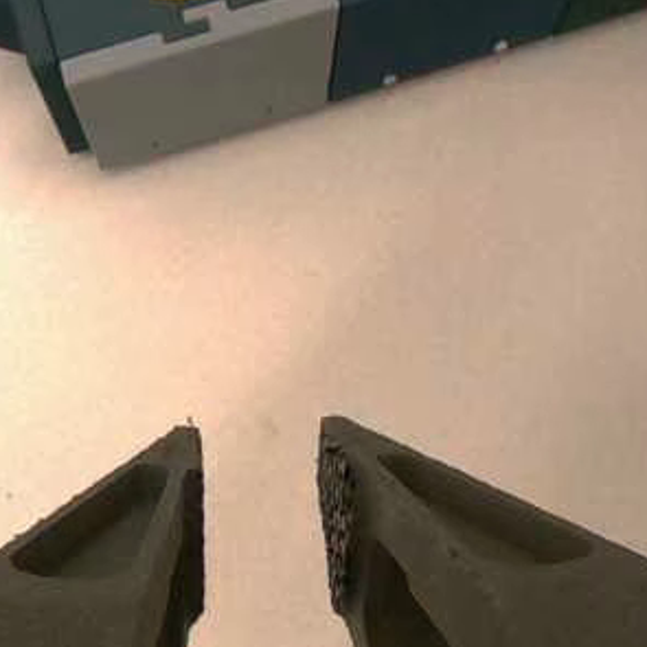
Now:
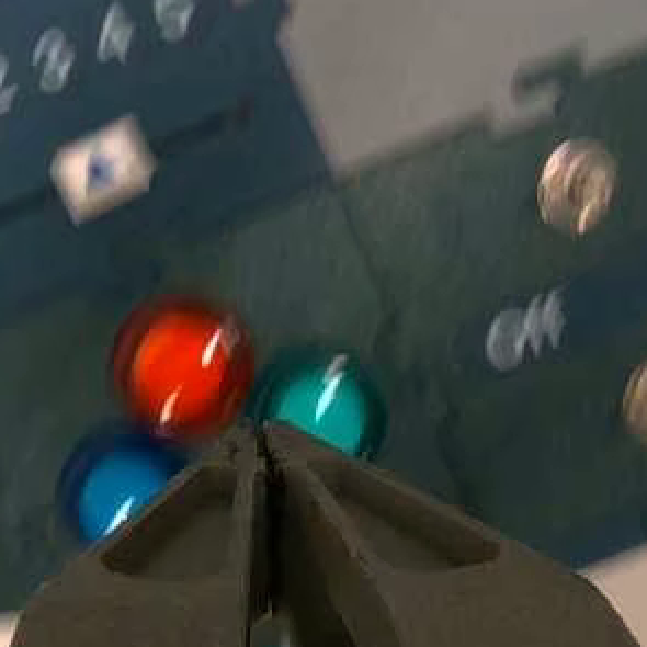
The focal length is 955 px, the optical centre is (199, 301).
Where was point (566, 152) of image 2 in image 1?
out of view
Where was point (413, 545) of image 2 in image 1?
on the gripper
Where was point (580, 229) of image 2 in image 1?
out of view
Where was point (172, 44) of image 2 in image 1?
out of view
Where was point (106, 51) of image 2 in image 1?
out of view
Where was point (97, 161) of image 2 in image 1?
out of view
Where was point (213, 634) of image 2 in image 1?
on the gripper
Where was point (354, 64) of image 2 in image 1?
out of view
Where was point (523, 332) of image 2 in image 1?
out of view
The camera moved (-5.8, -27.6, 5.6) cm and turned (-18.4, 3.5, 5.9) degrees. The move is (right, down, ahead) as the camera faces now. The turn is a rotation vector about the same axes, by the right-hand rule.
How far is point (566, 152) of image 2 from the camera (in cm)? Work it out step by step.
Same point in image 1: out of view, so can't triangulate
Depth by eye ≈ 21.6 cm
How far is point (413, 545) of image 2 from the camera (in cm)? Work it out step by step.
Same point in image 1: it moves with the camera, so can't triangulate
Depth by eye ≈ 9.4 cm
